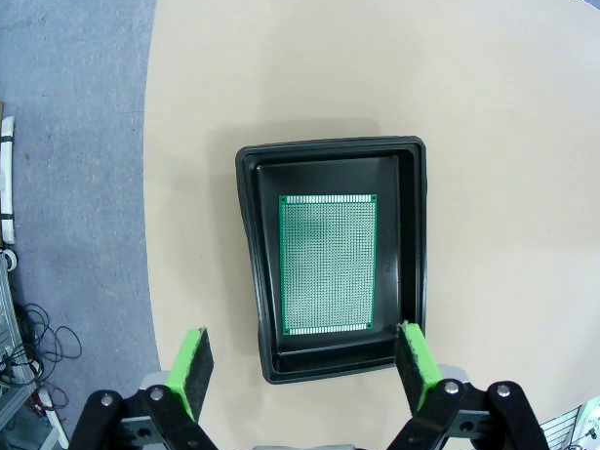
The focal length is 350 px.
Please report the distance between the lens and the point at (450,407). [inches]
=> around 3 inches
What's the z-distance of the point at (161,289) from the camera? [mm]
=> around 276 millimeters
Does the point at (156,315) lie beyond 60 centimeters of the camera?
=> nope
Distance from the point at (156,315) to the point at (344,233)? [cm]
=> around 17 centimeters
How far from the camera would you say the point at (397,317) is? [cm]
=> around 30 centimeters
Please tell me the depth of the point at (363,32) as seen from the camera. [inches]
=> around 10 inches
